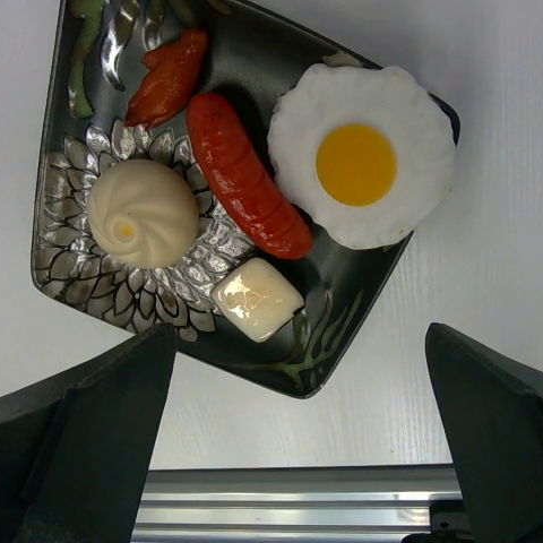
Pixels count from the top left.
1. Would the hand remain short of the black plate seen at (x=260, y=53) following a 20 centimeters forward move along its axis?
No
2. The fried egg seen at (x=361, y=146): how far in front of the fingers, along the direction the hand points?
Roughly 10 centimeters
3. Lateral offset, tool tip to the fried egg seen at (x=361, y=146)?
3 centimeters right
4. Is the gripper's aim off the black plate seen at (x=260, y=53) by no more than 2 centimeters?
No
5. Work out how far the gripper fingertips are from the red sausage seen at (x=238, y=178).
Roughly 10 centimeters
